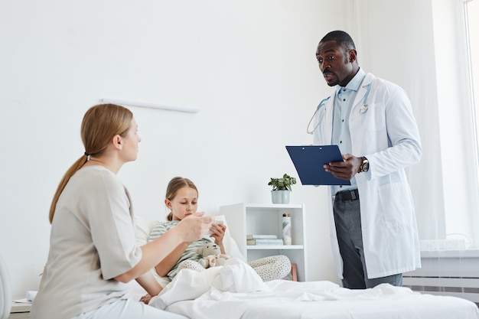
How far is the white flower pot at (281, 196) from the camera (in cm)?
369.3
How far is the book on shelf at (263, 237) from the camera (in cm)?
354.3
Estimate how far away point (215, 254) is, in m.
2.778
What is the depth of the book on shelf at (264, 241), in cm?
351.6
